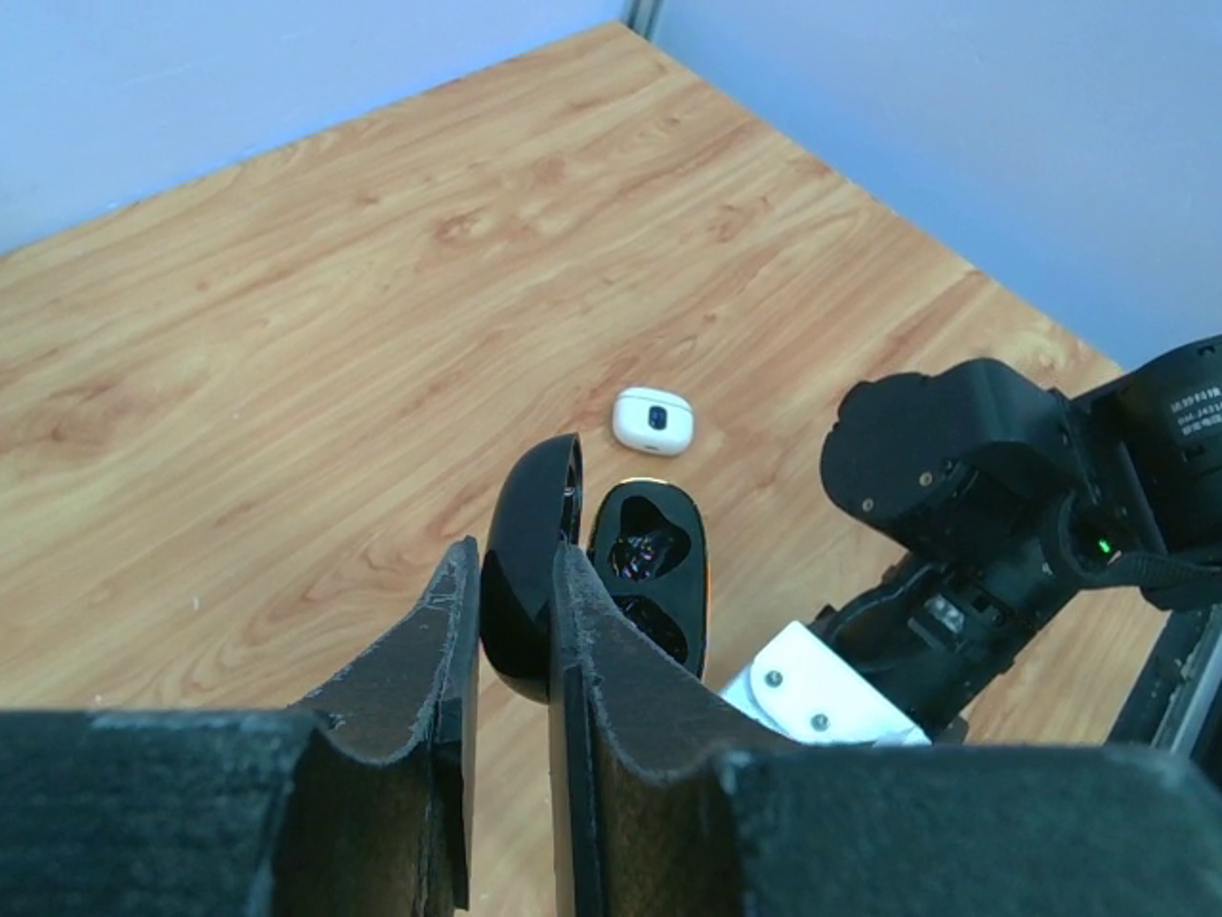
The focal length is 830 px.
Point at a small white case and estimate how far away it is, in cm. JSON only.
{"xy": [655, 421], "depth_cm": 54.1}
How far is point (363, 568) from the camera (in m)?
0.469
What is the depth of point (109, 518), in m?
0.459
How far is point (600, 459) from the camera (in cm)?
54.1
